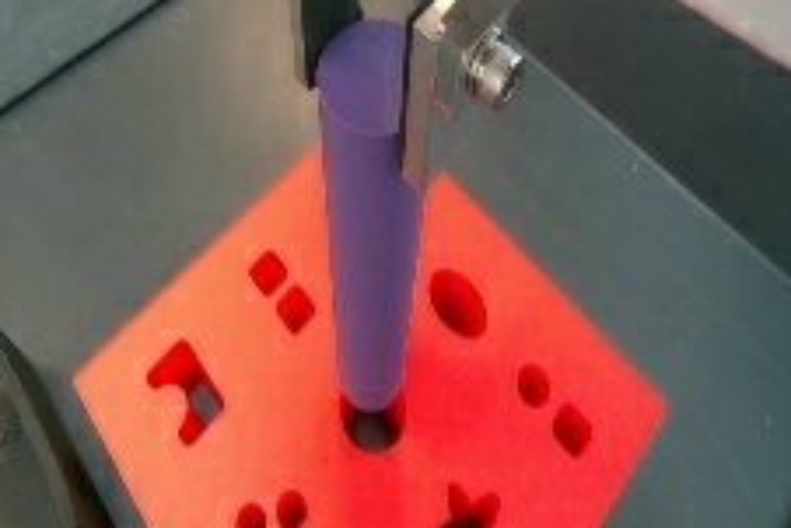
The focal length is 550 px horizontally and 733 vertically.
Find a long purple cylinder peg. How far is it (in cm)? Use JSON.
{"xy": [372, 211], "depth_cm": 15.9}
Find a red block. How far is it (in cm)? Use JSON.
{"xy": [250, 487], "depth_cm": 27.2}
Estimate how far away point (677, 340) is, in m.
0.359
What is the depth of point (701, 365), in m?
0.352
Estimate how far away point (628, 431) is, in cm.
28.4
